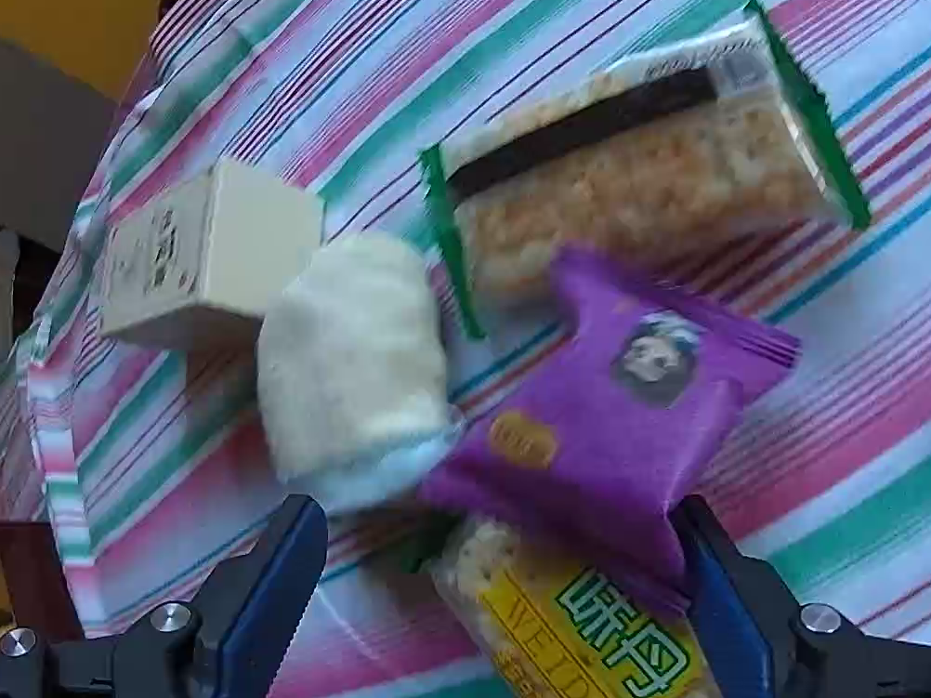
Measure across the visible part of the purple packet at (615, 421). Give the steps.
Real span ≈ 6.0 cm
Endpoints: (555, 544), (681, 288)
Apparent span = √((681 − 555)² + (544 − 288)²) = 285 px
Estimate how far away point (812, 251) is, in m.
0.118
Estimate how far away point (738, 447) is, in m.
0.121
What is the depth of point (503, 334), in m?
0.159
